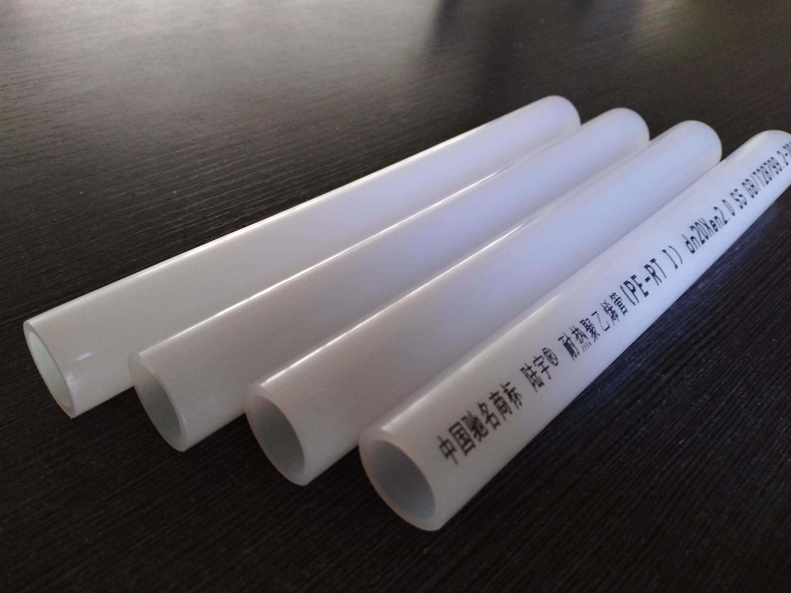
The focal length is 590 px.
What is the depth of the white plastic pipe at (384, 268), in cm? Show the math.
Edges: (142, 405), (648, 140)
Real size: about 14.8 cm
Size in the image = sqrt((648 - 142)^2 + (405 - 140)^2) = 571 px
Distance from the camera = focal length * real size / size in the image = 590 * 14.8 / 571 = 15.3 cm
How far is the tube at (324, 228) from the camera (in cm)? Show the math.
Edges: (41, 374), (572, 106)
Real size: about 15.8 cm
Size in the image = sqrt((572 - 41)^2 + (374 - 106)^2) = 595 px
Distance from the camera = focal length * real size / size in the image = 590 * 15.8 / 595 = 15.7 cm
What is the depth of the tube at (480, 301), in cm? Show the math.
Edges: (263, 450), (703, 123)
Real size: about 14.0 cm
Size in the image = sqrt((703 - 263)^2 + (450 - 123)^2) = 548 px
Distance from the camera = focal length * real size / size in the image = 590 * 14.0 / 548 = 15.1 cm
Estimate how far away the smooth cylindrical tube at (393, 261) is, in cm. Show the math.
Edges: (141, 402), (648, 140)
Real size: about 14.8 cm
Size in the image = sqrt((648 - 141)^2 + (402 - 140)^2) = 571 px
Distance from the camera = focal length * real size / size in the image = 590 * 14.8 / 571 = 15.3 cm
